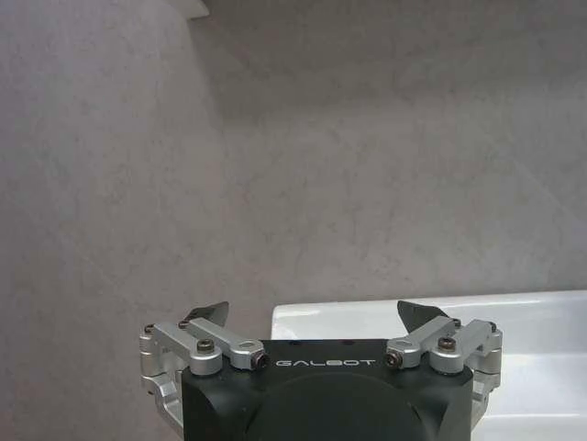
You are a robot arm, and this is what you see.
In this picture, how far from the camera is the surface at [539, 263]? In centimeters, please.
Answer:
42.9 centimetres
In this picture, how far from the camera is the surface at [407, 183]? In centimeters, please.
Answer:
42.9 centimetres
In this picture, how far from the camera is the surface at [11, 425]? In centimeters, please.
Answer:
58.2 centimetres
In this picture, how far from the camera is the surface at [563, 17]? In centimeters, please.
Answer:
37.7 centimetres
